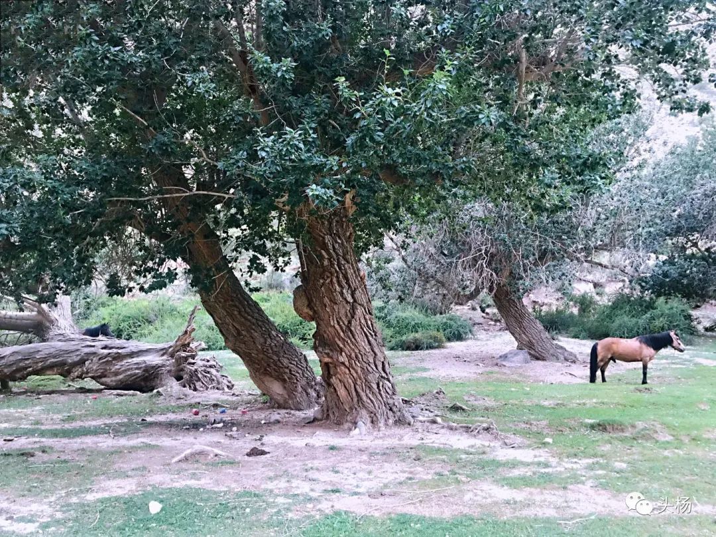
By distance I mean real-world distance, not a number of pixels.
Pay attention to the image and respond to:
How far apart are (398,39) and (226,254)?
440 cm

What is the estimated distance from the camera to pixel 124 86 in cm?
732

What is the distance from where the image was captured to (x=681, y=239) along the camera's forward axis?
76.3 feet

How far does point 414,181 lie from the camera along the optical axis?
25.4ft

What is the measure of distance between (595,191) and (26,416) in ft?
33.0

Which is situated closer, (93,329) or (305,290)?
(305,290)

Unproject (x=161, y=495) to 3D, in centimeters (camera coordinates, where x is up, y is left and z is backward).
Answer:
(-206, 178, -572)

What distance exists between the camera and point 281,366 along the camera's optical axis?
10602 millimetres

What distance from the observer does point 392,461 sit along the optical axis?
7043mm

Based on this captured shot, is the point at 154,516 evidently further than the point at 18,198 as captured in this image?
No

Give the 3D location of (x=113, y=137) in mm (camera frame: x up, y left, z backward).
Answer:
(1824, 3412, -8789)

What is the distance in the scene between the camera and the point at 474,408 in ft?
35.3

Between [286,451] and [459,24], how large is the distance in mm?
5504

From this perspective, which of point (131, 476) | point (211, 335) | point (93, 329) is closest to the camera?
point (131, 476)

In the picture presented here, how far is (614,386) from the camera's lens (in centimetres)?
1281

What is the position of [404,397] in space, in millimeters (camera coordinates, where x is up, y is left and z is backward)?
(-2363, -844, -11562)

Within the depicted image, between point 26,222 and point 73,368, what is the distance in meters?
8.29

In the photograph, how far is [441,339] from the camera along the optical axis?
22750mm

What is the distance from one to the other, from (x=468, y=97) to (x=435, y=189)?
149 cm

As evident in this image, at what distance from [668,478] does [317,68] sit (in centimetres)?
579

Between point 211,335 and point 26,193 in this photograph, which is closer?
point 26,193

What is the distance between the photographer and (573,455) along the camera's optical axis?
23.4 ft

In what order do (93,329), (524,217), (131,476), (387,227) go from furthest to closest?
(93,329), (524,217), (387,227), (131,476)
